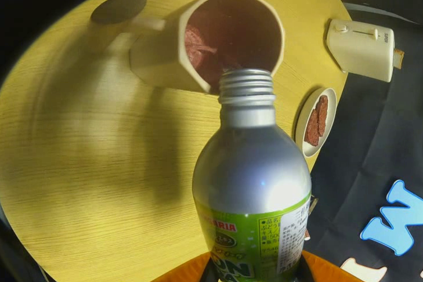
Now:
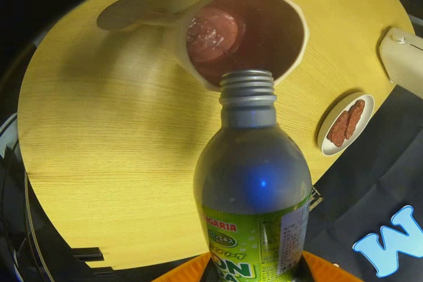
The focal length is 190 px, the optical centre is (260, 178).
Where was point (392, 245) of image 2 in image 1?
[398, 222]
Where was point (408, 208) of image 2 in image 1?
[399, 182]
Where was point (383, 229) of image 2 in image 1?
[383, 210]
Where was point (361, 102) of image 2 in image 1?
[324, 98]
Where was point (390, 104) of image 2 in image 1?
[348, 93]
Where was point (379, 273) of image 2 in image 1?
[397, 252]
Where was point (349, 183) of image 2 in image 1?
[334, 178]
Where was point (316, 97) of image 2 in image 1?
[284, 100]
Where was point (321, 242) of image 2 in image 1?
[327, 241]
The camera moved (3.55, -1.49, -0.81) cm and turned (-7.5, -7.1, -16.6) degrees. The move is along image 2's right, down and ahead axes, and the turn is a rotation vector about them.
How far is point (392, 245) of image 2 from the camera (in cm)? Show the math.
Match in image 1: (398, 222)
Lens distortion: too large to triangulate
Estimated depth ≈ 57.0 cm
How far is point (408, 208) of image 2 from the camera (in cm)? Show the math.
Match in image 1: (399, 182)
Lens distortion: too large to triangulate
Estimated depth ≈ 53.2 cm
